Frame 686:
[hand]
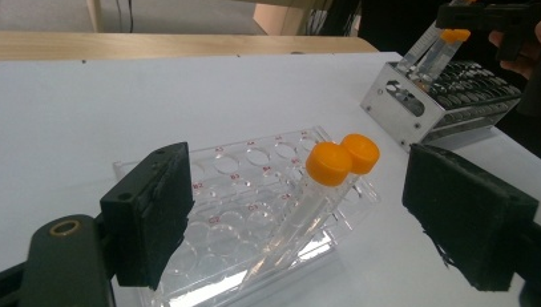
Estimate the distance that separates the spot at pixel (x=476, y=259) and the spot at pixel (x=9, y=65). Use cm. Around 39.4 cm
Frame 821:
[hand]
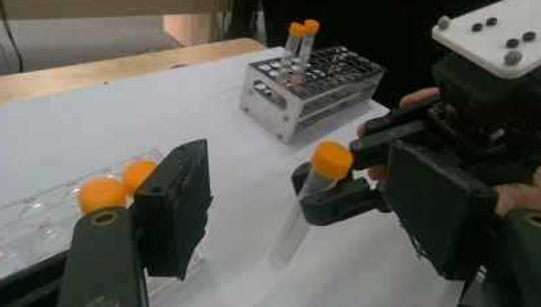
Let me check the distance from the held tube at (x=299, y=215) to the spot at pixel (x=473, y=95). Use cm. Around 11.4 cm
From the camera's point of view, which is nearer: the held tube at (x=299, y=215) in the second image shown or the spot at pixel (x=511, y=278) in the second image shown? The spot at pixel (x=511, y=278) in the second image shown
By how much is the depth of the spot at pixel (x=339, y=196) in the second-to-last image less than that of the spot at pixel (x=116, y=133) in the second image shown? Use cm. 17.8 cm
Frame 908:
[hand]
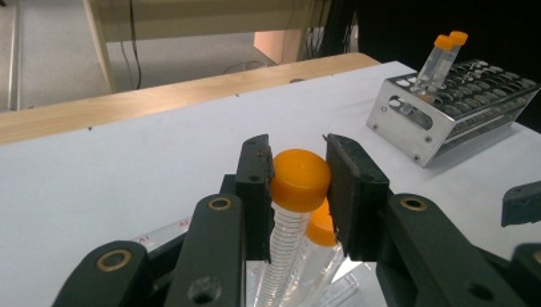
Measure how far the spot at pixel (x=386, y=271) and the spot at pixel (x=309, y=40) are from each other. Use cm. Around 197.1 cm
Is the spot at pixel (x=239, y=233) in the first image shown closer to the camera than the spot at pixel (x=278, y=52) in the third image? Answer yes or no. Yes
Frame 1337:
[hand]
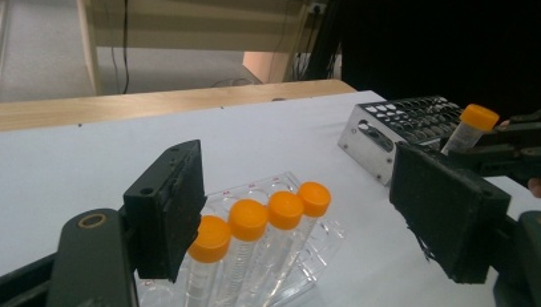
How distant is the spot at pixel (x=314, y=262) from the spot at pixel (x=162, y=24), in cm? Around 145.7 cm
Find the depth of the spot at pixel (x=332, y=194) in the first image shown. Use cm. Around 15.4 cm
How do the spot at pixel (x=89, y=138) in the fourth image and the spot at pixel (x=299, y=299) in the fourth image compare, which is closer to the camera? The spot at pixel (x=299, y=299) in the fourth image
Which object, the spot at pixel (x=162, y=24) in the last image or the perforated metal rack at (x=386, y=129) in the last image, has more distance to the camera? The spot at pixel (x=162, y=24) in the last image
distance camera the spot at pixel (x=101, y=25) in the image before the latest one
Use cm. Around 126.5 cm
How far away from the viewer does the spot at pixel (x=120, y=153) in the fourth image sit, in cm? Around 33.5 cm
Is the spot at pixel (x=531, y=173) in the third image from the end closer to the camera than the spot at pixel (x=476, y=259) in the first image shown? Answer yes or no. No
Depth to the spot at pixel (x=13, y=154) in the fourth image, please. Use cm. Around 29.6 cm
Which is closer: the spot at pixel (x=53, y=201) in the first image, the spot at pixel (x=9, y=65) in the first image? The spot at pixel (x=53, y=201) in the first image
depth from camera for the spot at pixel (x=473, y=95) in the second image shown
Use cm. Around 14.5 cm
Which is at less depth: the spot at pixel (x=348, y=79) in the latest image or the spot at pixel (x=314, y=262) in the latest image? The spot at pixel (x=314, y=262) in the latest image
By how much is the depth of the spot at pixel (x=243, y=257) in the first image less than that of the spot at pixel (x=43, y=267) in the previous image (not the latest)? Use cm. 6.5 cm
